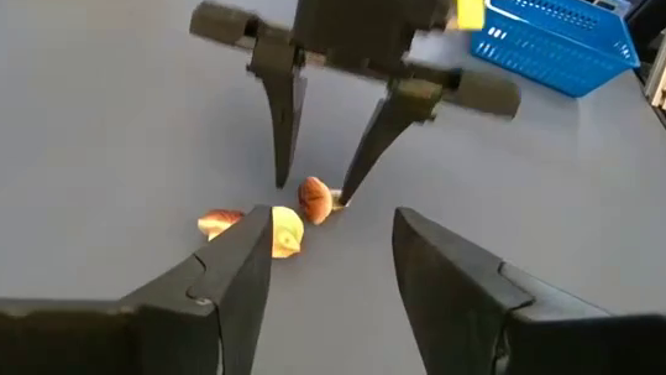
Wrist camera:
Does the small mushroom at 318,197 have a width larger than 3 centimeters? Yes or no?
no
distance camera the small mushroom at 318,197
The camera is 23.5 centimeters from the small mushroom at 318,197.
